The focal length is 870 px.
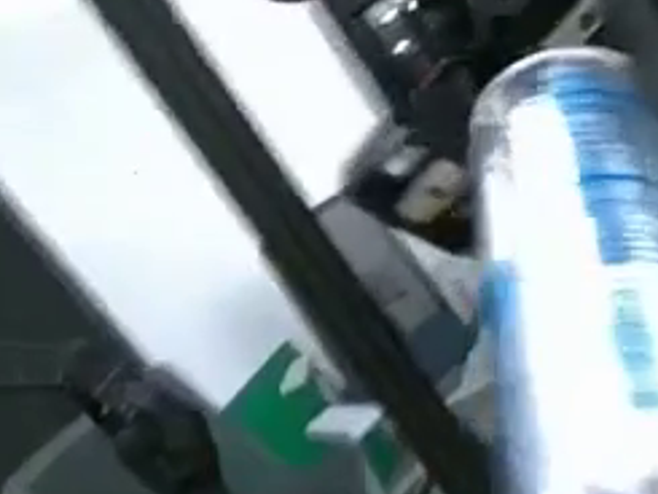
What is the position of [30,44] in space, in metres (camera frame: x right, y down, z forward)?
(-0.844, -0.589, 2.947)

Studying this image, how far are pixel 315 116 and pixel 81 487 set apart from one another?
181.2 centimetres

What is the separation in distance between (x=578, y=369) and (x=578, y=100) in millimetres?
92

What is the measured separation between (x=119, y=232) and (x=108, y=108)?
1.281 feet

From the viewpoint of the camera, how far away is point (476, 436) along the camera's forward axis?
63.9cm

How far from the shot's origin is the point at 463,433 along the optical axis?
631 millimetres

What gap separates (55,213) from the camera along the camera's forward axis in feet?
9.458

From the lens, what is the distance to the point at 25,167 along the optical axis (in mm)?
2869

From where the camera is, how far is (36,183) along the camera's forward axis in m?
2.876

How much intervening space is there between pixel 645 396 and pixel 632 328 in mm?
16

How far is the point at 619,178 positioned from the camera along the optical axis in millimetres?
185

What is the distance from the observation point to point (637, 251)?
0.535 feet

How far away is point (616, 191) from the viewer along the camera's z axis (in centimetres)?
18.1

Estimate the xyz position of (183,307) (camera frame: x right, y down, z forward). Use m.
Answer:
(-0.444, 0.203, 3.015)

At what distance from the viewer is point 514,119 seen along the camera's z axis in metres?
0.220

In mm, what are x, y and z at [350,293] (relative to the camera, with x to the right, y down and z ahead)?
(17, 33, 615)
